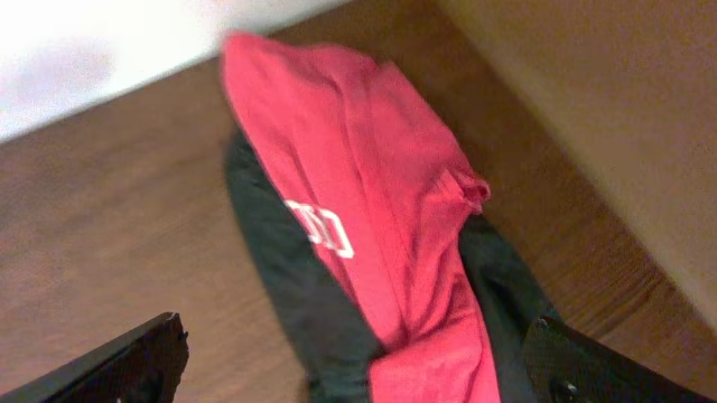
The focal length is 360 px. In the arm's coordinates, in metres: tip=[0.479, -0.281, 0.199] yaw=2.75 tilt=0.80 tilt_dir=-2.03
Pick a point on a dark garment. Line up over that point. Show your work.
Dark garment: pixel (337, 346)
Spot straight below the gripper: (336, 337)
Error right in the picture ≈ 0.001 m
Error up in the picture ≈ -0.006 m
Picture right, in the arm's axes = (cos(yaw), sin(yaw)) = (cos(2.75), sin(2.75)) = (-0.924, 0.382)
Picture up, in the arm's axes = (-sin(yaw), cos(yaw)) = (-0.382, -0.924)
Move = error right × picture right + error up × picture up = 0.001 × (-0.924, 0.382) + (-0.006) × (-0.382, -0.924) = (0.001, 0.006) m
New position = tip + move = (0.479, -0.281) + (0.001, 0.006) = (0.480, -0.275) m
Distance to move = √(0.001² + 0.006²) = 0.006 m
Already lined up (within 0.02 m)? 0.006 < 0.02, so yes
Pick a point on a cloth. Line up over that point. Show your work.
Cloth: pixel (379, 186)
Spot straight below the gripper: (336, 337)
Error right in the picture ≈ 0.031 m
Error up in the picture ≈ 0.118 m
Picture right, in the arm's axes = (cos(yaw), sin(yaw)) = (cos(2.75), sin(2.75)) = (-0.924, 0.382)
Picture up, in the arm's axes = (-sin(yaw), cos(yaw)) = (-0.382, -0.924)
Move = error right × picture right + error up × picture up = 0.031 × (-0.924, 0.382) + 0.118 × (-0.382, -0.924) = (-0.074, -0.097) m
New position = tip + move = (0.479, -0.281) + (-0.074, -0.097) = (0.405, -0.378) m
Distance to move = √((-0.074)² + (-0.097)²) = 0.122 m
Already lined up (within 0.02 m)? 0.122 ≥ 0.02, so no
